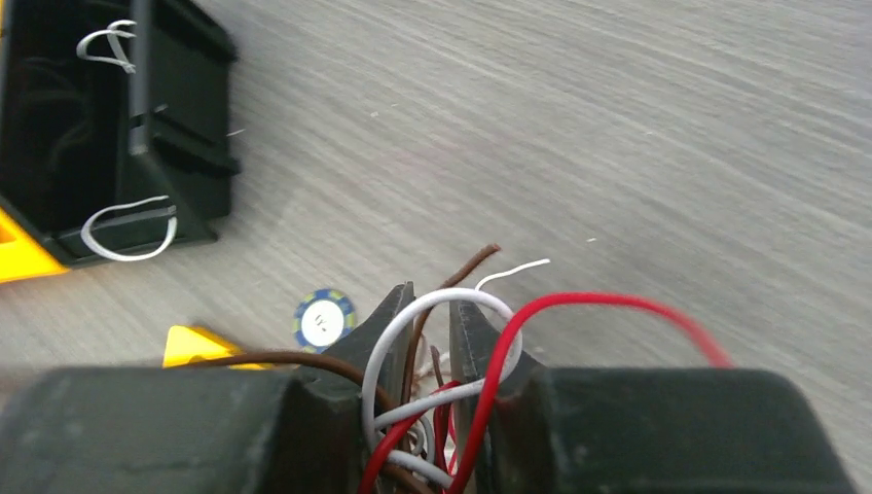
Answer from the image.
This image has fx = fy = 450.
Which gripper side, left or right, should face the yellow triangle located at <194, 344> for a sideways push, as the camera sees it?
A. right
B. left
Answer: B
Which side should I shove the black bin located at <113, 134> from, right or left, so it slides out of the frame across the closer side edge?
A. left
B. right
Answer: B
